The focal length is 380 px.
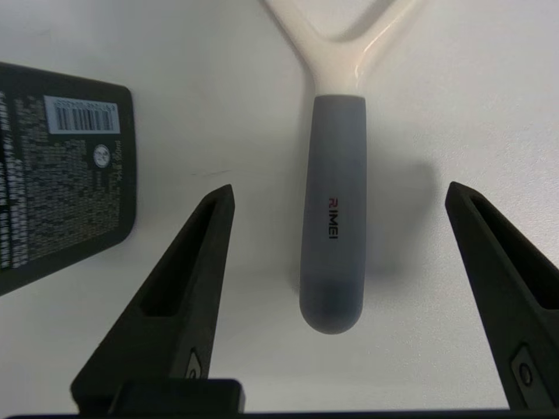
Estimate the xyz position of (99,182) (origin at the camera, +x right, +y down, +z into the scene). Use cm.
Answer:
(-6.4, -1.0, 14.0)

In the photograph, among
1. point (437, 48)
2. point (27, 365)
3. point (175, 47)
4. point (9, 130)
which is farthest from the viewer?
point (27, 365)

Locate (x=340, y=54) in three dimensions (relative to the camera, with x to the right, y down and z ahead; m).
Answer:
(0.022, -0.056, 0.135)

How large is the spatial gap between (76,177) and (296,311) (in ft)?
0.318

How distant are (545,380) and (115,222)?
0.146 m

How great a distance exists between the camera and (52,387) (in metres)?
0.201

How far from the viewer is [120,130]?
150mm

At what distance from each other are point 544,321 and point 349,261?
6.7 centimetres

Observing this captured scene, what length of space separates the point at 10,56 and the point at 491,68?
0.192 m

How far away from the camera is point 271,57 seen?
0.143 metres

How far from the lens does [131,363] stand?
0.067 meters

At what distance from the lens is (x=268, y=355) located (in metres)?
0.169

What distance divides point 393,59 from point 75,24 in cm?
12.7

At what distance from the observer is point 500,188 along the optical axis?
5.22 inches

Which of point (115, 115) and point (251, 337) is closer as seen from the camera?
point (115, 115)

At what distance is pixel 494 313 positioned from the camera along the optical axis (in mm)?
87

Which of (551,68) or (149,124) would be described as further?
(149,124)

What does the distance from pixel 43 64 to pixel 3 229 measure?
0.301ft

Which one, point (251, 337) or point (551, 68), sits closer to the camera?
point (551, 68)

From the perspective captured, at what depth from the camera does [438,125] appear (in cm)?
13.4

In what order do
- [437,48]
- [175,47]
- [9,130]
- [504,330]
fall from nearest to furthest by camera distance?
[504,330] → [9,130] → [437,48] → [175,47]

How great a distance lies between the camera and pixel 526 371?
73 millimetres

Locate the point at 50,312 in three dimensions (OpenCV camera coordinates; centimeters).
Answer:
(-11.0, 5.0, 19.1)
